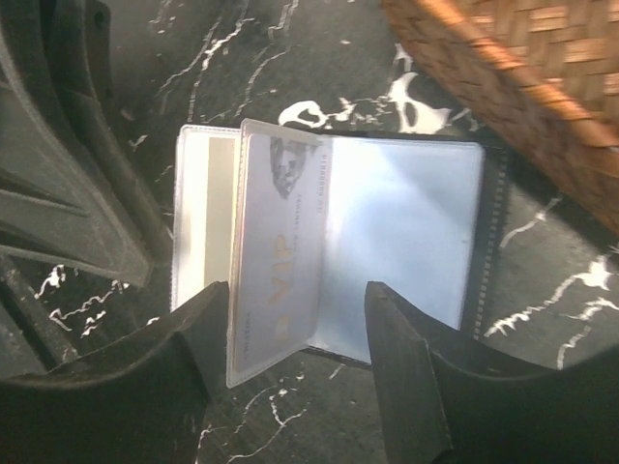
Q1. how much further does the gripper need to advance to be level with the basket @ (581, 72)
A1. Close to 5.6 cm.

Q2. left/right distance from the fingertips to the basket @ (581, 72)
A2. Should be 10.2 cm to the right.

